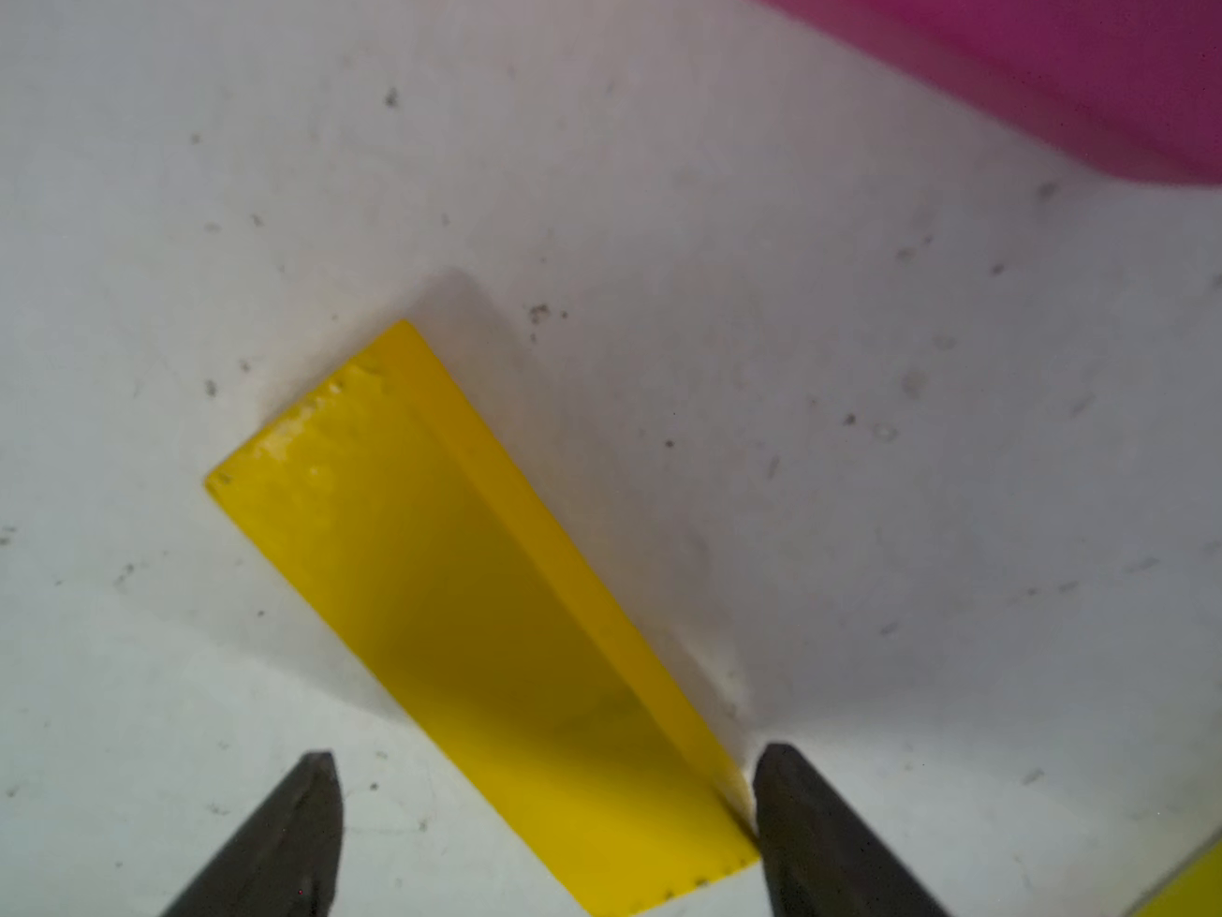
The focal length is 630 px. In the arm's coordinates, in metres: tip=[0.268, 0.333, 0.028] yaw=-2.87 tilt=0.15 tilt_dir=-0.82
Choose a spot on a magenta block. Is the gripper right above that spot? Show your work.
Magenta block: pixel (1137, 13)
Where the gripper would land: (545, 786)
Offset right in the picture: about 0.053 m
Offset up in the picture: about 0.093 m
Picture right, in the arm's axes = (cos(yaw), sin(yaw)) = (cos(-2.87), sin(-2.87)) = (-0.963, -0.268)
Picture up, in the arm's axes = (-sin(yaw), cos(yaw)) = (0.268, -0.963)
Move = offset right * picture right + offset up * picture up = 0.053 * (-0.963, -0.268) + 0.093 * (0.268, -0.963) = (-0.026, -0.104) m
Target = tip + move = (0.268, 0.333) + (-0.026, -0.104) = (0.242, 0.229) m
Distance to move = sqrt((-0.026)^2 + (-0.104)^2) = 0.107 m
Lined up (within 0.02 m)? 0.107 >= 0.02, so no
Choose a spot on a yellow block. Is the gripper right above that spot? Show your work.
Yellow block: pixel (381, 497)
Where the gripper would land: (545, 786)
Offset right in the picture: about -0.019 m
Offset up in the picture: about 0.047 m
Picture right, in the arm's axes = (cos(yaw), sin(yaw)) = (cos(-2.87), sin(-2.87)) = (-0.963, -0.268)
Picture up, in the arm's axes = (-sin(yaw), cos(yaw)) = (0.268, -0.963)
Move = offset right * picture right + offset up * picture up = -0.019 * (-0.963, -0.268) + 0.047 * (0.268, -0.963) = (0.031, -0.040) m
Target = tip + move = (0.268, 0.333) + (0.031, -0.040) = (0.299, 0.293) m
Distance to move = sqrt(0.031^2 + (-0.040)^2) = 0.051 m
Lined up (within 0.02 m)? 0.051 >= 0.02, so no
